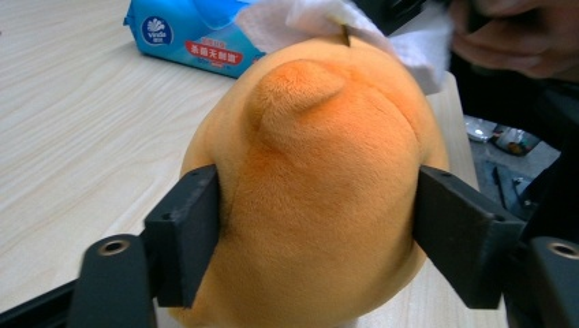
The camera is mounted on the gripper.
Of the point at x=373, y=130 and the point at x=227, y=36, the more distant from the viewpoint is the point at x=227, y=36.
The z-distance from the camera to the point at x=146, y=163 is 0.212 meters.
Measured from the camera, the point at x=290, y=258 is 0.081 meters away.
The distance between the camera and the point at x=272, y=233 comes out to 0.081 meters.
